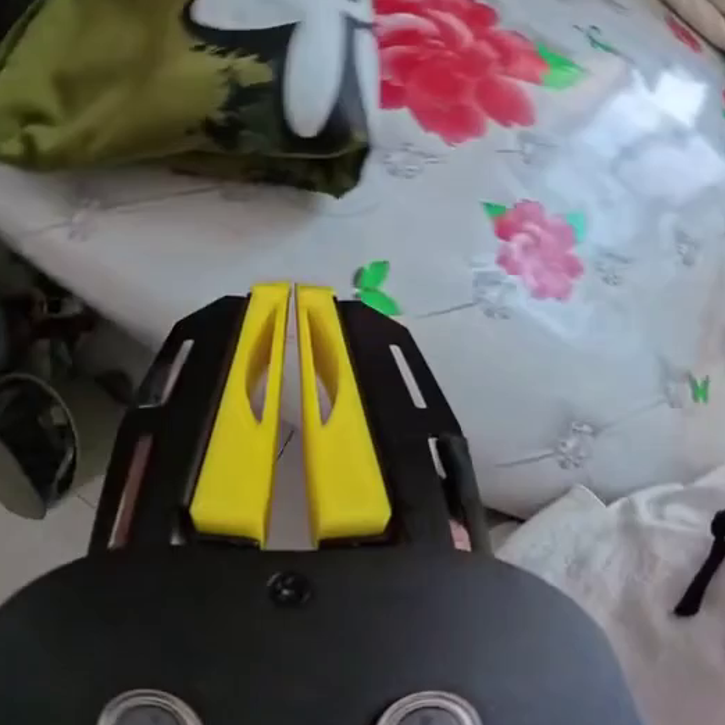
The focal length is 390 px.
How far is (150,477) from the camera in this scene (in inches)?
2.60

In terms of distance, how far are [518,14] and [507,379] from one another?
0.39 metres

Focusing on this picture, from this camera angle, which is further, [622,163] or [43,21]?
[622,163]

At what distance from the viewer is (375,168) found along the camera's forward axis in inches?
10.58

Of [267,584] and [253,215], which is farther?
[253,215]

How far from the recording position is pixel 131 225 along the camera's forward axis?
0.24 meters

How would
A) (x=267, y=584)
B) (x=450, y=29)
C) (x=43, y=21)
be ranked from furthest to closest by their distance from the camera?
(x=450, y=29), (x=43, y=21), (x=267, y=584)

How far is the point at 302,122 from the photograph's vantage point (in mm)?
183

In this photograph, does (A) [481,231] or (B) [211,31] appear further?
(A) [481,231]

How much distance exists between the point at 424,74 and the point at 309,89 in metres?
0.17

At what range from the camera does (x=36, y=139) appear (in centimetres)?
17.6

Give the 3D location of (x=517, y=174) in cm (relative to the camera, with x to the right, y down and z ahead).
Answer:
(13.5, -14.9, 28.7)

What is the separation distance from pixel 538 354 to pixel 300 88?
24.1 centimetres

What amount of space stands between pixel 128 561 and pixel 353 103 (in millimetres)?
230

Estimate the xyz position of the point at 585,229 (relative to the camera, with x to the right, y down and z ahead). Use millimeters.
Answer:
(196, -104, 294)

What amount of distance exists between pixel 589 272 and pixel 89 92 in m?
0.41

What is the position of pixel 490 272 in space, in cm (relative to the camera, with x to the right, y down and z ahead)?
(9.6, -6.3, 27.6)

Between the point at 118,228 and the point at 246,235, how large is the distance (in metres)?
0.10

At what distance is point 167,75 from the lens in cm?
16.9

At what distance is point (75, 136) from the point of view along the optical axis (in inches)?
7.12

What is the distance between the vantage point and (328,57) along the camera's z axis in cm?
17.9

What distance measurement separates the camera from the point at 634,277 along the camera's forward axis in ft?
0.98

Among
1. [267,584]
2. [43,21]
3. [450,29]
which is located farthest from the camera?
[450,29]
